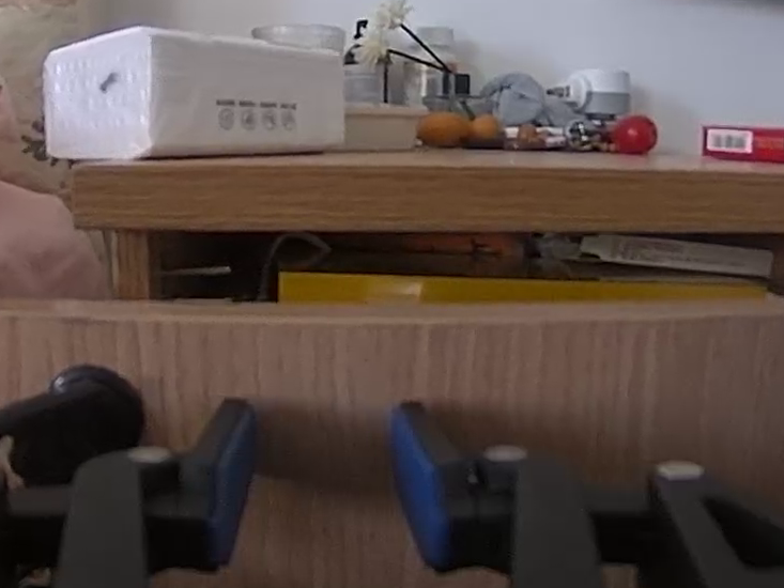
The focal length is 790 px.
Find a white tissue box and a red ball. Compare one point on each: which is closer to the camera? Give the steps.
White tissue box: at (195, 92), depth ≈ 34.1 cm
Red ball: at (635, 135), depth ≈ 51.8 cm
Comparison: 34.1 < 51.8
Answer: white tissue box
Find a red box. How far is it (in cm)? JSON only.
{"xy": [766, 142], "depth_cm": 44.2}
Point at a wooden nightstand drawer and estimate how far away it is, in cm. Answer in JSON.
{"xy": [557, 370], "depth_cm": 15.7}
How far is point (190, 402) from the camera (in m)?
0.16
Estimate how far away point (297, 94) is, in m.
0.40
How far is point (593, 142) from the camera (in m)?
0.57
